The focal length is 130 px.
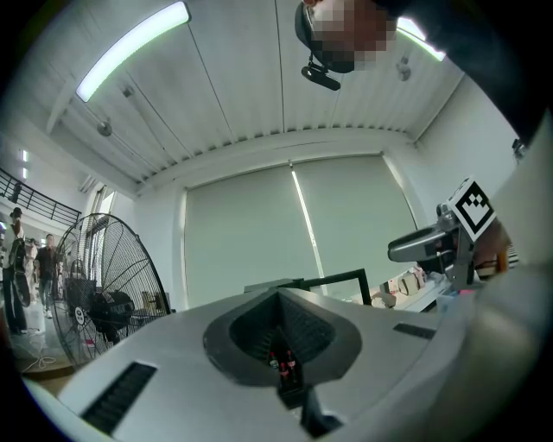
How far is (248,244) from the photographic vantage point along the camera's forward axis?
1.722m

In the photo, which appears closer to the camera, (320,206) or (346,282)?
(346,282)

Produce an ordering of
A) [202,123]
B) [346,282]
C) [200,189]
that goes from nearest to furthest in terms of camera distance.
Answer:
1. [346,282]
2. [202,123]
3. [200,189]

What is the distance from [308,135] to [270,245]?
181.1 centimetres

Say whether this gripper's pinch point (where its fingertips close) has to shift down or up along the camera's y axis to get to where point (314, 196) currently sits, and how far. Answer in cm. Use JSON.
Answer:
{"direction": "up", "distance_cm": 45.9}

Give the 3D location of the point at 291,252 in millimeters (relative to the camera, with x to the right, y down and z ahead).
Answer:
(199, 380, 1658)

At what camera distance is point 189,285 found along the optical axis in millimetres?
1581

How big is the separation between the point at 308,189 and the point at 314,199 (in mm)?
200

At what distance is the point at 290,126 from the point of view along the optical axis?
1734 millimetres

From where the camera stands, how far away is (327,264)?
158.1 cm

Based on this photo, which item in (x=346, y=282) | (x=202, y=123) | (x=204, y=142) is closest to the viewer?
(x=346, y=282)

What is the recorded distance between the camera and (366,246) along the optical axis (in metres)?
1.611

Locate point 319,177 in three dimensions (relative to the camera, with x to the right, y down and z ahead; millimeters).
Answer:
(695, -747, 1981)

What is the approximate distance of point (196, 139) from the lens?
1.580m

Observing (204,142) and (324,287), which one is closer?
(324,287)

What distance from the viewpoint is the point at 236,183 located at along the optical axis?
80.32 inches

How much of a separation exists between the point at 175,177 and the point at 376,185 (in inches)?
138.51

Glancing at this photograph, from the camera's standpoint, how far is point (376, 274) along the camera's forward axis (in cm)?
148.1

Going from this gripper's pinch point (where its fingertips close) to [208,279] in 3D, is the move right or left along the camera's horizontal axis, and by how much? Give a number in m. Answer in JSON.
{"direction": "left", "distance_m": 0.944}

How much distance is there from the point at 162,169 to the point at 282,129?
2.267m

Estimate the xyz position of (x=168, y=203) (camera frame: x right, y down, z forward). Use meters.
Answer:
(-1.762, -0.331, 1.769)

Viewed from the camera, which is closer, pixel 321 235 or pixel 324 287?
pixel 324 287

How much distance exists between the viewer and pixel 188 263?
5.512 ft

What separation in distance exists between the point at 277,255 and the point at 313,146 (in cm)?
182.0

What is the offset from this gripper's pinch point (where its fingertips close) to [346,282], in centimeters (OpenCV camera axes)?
(43.8, 32.3, 61.2)

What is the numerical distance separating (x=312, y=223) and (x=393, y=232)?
1358mm

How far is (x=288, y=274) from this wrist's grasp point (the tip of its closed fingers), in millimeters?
1590
